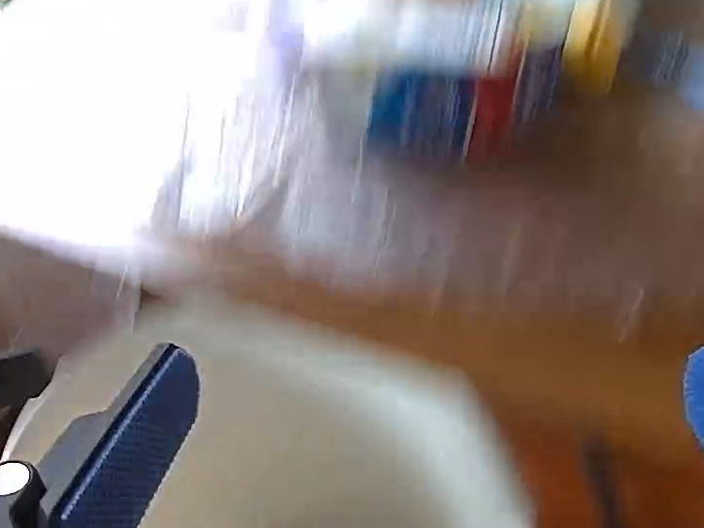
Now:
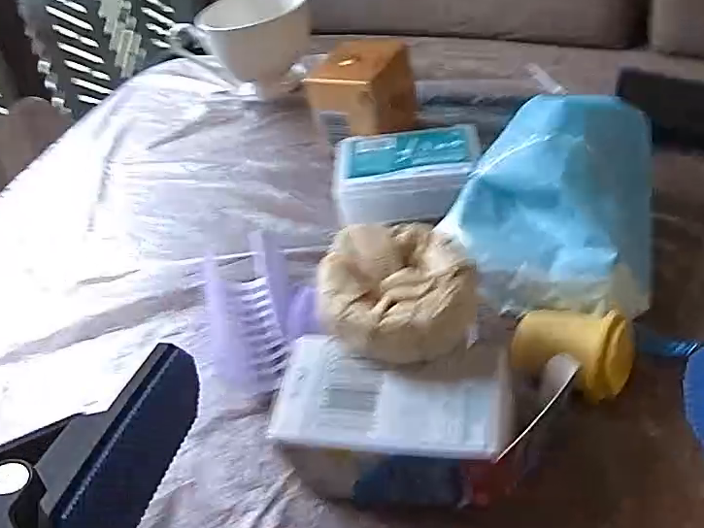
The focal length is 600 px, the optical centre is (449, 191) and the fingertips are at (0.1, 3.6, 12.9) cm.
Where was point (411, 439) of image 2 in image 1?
[425, 53]
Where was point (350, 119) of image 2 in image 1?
out of view
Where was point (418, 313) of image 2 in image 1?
out of view
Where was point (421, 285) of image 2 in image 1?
out of view
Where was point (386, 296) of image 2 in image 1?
out of view
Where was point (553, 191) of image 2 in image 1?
out of view
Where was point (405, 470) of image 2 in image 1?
[418, 90]
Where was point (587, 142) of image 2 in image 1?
out of view
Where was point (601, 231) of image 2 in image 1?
out of view
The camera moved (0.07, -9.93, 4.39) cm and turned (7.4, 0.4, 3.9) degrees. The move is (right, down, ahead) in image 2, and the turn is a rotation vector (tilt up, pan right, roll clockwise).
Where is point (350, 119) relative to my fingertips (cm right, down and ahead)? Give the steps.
In image 1: out of view, so can't triangulate
Depth by eye ~ 34.8 cm
Right of the camera ~ -5.9 cm
Down from the camera ~ -4.2 cm
Offset = (right, down, depth) - fingertips = (-5.9, -4.2, 34.8) - (0.1, 3.6, 12.9) = (-6.0, -7.8, 21.9) cm
If I closed now, would that point be between the fingertips? no
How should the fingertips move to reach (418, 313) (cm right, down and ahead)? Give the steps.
In image 1: out of view, so can't triangulate
Depth by eye ~ 19.0 cm
Right of the camera = (x - centre x) * depth / focal length = (418 - 449) * 19.0 / 600 = -1.0 cm
Down from the camera = (y - centre y) * depth / focal length = (313 - 191) * 19.0 / 600 = 3.9 cm
Offset = (right, down, depth) - fingertips = (-1.0, 3.9, 19.0) - (0.1, 3.6, 12.9) = (-1.1, 0.3, 6.1) cm
If I closed now, would that point be between the fingertips? no
